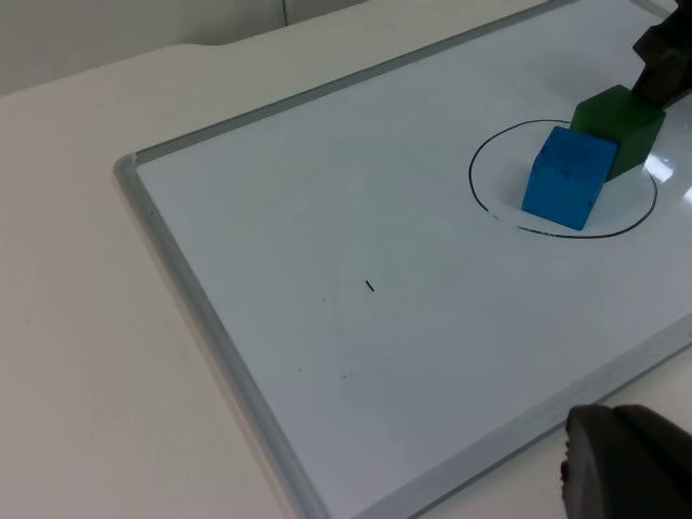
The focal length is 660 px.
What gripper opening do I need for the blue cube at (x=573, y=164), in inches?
I'd estimate 1.9 inches.
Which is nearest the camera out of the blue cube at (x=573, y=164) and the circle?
the blue cube
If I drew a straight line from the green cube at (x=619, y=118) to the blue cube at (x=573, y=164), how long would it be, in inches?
Looks like 2.5 inches.
